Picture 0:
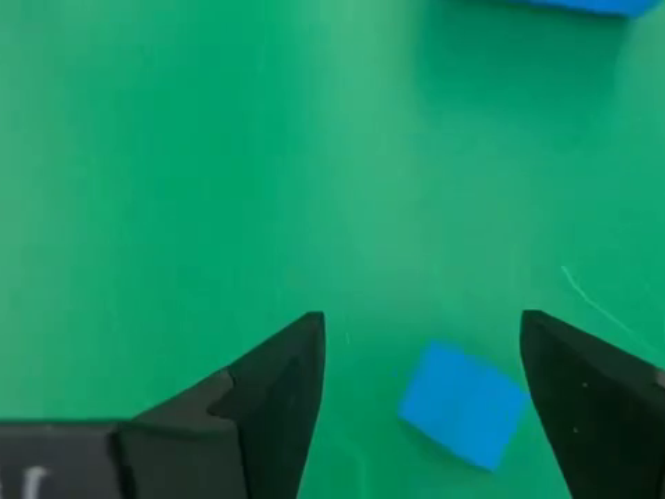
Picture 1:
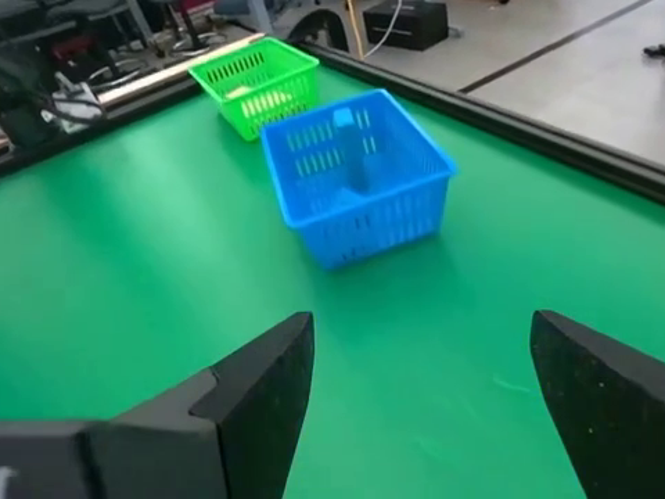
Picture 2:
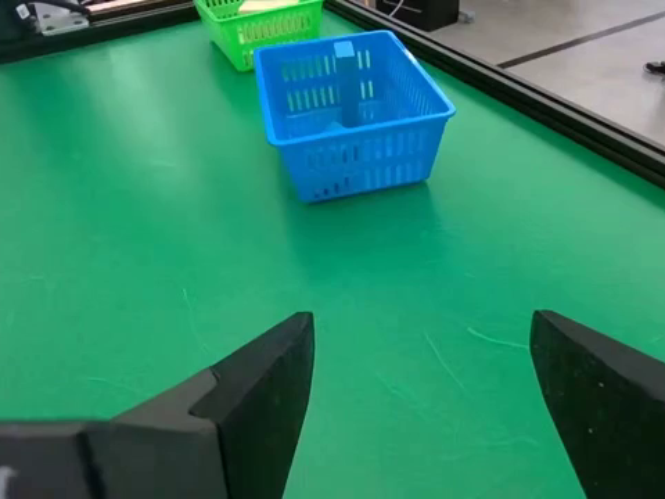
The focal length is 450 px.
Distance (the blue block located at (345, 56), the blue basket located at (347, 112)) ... 2 inches
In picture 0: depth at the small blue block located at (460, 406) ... 6 inches
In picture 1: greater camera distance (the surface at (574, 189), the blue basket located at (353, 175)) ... the blue basket located at (353, 175)
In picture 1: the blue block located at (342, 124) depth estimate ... 13 inches
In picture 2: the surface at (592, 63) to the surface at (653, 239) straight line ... 105 inches
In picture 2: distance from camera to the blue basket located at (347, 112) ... 14 inches
